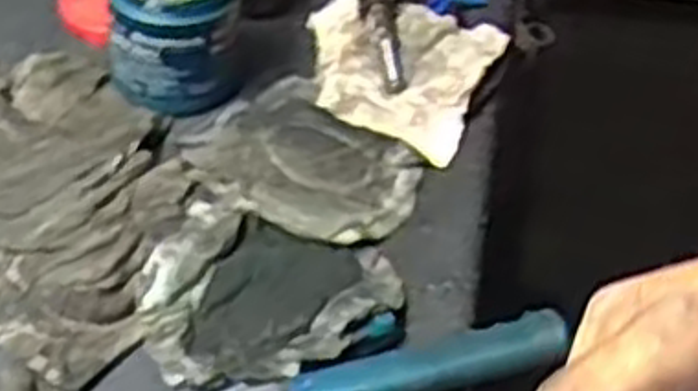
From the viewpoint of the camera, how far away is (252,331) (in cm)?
76.9

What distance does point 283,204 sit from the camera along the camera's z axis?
84.7 cm

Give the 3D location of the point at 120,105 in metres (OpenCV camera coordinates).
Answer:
(-0.168, -0.068, 0.931)

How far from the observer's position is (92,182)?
2.735 feet

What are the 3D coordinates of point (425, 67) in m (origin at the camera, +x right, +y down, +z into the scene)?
(0.061, -0.102, 0.957)

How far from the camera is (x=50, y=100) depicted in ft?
3.027

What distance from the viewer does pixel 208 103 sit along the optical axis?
36.25 inches

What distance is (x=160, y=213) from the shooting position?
835 mm

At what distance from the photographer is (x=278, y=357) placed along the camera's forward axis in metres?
0.742

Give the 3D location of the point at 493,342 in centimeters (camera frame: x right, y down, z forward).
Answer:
(8.9, 9.1, 74.3)

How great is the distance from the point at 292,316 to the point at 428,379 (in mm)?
101

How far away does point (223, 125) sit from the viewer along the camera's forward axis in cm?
90.5

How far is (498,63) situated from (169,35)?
263mm

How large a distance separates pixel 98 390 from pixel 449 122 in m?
0.324

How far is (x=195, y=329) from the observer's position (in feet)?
2.574
